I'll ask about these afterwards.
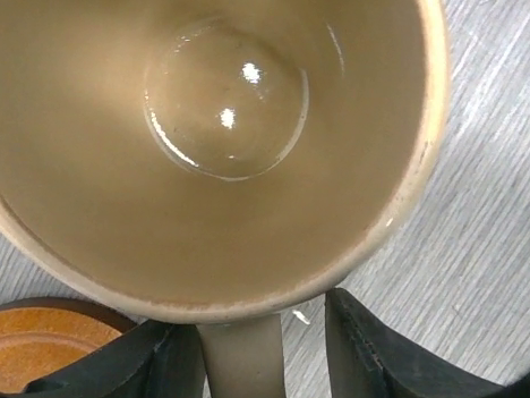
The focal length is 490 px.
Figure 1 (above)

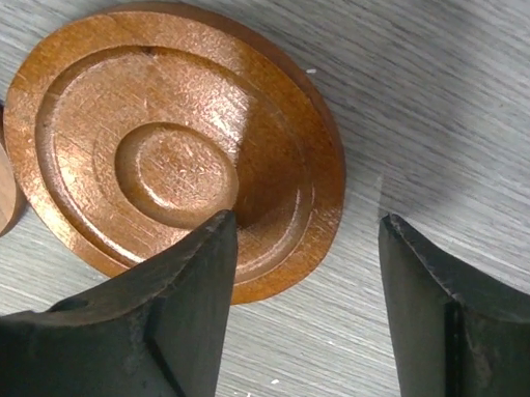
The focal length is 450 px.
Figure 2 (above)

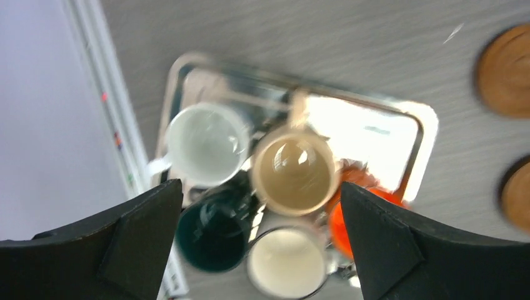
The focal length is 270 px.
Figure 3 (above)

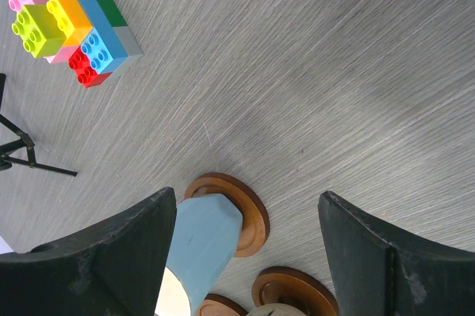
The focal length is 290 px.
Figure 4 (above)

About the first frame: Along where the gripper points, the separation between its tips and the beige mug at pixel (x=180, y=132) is 4.5cm.
